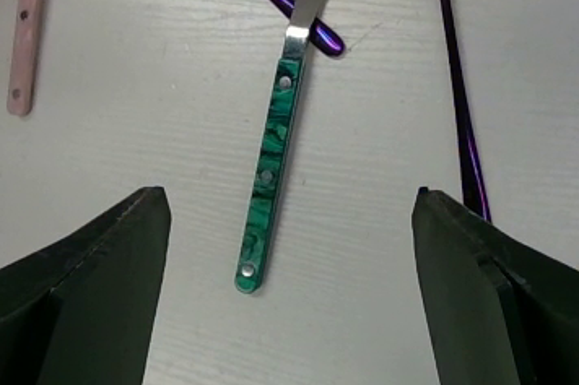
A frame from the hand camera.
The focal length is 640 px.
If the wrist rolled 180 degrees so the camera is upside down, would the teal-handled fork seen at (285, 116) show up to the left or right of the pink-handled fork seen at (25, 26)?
Left.

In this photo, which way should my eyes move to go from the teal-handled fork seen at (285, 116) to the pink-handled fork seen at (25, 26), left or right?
Left.

